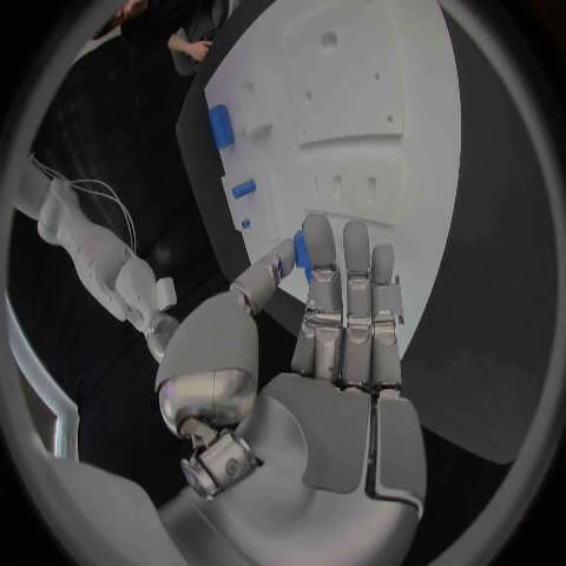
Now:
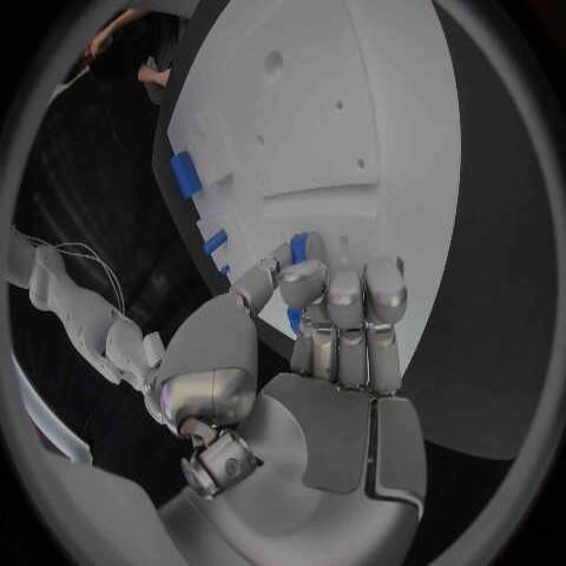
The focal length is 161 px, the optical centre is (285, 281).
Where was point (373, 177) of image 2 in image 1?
[399, 129]
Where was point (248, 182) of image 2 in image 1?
[287, 132]
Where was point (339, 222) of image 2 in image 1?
[368, 165]
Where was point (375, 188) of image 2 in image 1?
[399, 139]
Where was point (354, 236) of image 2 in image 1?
[380, 178]
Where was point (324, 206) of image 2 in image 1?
[356, 154]
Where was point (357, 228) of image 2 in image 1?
[384, 170]
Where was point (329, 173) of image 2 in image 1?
[364, 124]
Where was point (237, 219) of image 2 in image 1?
[268, 170]
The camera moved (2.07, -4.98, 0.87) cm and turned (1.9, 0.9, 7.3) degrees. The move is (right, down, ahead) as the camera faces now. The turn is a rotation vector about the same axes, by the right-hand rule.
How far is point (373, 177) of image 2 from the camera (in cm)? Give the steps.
Same point in image 1: (399, 129)
Lens distortion: too large to triangulate
Depth ~ 7.6 cm
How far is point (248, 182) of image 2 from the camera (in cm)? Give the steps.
Same point in image 1: (287, 132)
Lens distortion: too large to triangulate
Depth ~ 15.2 cm
